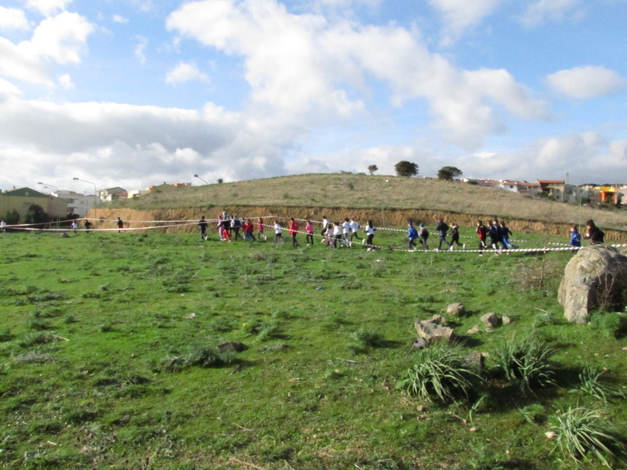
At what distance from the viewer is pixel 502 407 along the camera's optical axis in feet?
20.4

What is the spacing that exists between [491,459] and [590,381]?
2041 mm

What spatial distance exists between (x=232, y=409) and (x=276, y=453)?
1149mm

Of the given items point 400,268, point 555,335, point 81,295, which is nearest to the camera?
point 555,335

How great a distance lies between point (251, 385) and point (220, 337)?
7.13 ft

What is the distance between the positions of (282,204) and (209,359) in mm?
30541

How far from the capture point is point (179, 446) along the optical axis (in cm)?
538

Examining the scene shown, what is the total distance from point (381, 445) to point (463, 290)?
7.59 metres

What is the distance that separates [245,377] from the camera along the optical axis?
23.4 feet

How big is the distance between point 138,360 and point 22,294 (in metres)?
6.57

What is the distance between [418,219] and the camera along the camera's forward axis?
120 feet

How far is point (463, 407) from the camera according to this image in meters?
6.23

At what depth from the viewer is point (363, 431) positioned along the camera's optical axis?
5730 millimetres

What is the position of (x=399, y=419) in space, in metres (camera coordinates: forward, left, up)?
(5.97, -1.06, -2.27)

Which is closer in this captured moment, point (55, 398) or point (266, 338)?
point (55, 398)

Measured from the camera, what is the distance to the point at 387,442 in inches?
217

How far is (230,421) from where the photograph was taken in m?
5.91

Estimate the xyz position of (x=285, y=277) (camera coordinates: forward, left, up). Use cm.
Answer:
(1502, 86, -132)

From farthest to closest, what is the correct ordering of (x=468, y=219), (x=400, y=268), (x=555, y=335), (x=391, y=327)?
1. (x=468, y=219)
2. (x=400, y=268)
3. (x=391, y=327)
4. (x=555, y=335)

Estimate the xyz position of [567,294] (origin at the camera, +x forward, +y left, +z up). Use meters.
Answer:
(8.59, -4.48, -1.06)

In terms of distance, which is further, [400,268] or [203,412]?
[400,268]

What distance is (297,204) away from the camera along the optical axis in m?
38.2

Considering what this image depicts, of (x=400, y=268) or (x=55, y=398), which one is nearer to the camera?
(x=55, y=398)
